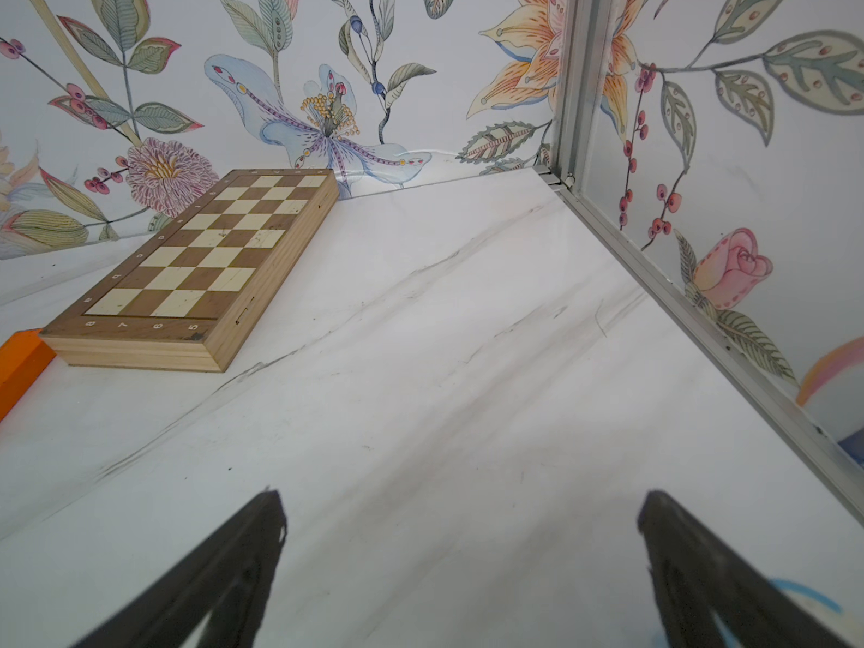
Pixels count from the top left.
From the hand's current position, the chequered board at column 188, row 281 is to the left.
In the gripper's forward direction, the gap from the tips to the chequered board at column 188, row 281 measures 7.3 in.
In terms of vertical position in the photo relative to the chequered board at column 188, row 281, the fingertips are further down.
